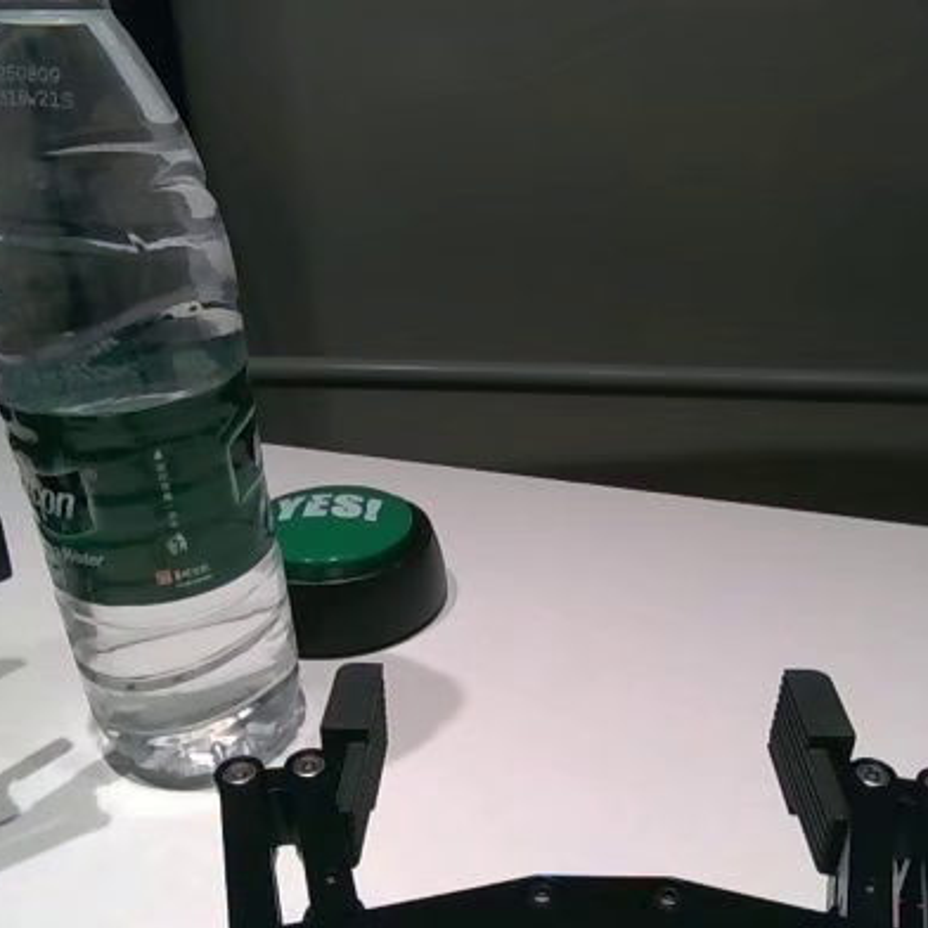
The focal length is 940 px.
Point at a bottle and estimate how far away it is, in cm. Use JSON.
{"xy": [91, 247], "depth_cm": 19.8}
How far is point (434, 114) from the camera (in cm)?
79.5
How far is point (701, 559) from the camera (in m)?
0.40
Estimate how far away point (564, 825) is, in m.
0.27
